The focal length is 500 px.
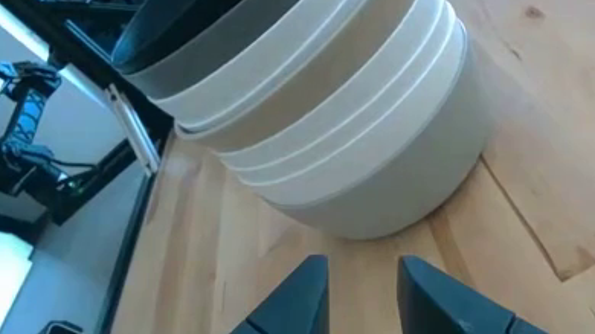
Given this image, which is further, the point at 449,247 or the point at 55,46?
the point at 55,46

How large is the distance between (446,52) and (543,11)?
16.1 cm

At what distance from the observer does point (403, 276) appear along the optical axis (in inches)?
3.95

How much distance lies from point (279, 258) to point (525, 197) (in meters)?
0.18

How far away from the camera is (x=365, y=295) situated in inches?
11.08

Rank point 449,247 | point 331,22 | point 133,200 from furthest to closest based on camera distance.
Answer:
1. point 133,200
2. point 449,247
3. point 331,22

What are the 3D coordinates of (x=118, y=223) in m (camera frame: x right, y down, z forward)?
(-0.248, 0.079, 0.703)

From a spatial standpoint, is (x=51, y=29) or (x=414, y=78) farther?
(x=51, y=29)

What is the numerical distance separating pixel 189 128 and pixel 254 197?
21.1cm

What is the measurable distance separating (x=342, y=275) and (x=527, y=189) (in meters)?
0.12

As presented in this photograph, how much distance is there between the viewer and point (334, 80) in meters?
0.21

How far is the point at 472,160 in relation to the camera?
26.3cm

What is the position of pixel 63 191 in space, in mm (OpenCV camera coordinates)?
(-401, 43, 874)

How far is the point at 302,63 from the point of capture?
8.09 inches

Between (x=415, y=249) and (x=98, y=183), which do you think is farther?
(x=98, y=183)

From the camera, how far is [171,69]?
0.724 feet

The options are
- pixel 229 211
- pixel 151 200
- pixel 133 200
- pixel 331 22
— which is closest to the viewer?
pixel 331 22

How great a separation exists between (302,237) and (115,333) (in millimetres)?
233

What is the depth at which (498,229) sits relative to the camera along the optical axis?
24.7cm

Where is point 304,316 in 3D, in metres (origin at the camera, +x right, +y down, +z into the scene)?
(0.001, 0.022, 0.073)

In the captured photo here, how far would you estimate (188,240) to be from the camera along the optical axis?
491 mm

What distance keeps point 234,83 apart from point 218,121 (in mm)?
23

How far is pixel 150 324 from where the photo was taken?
43.7 cm
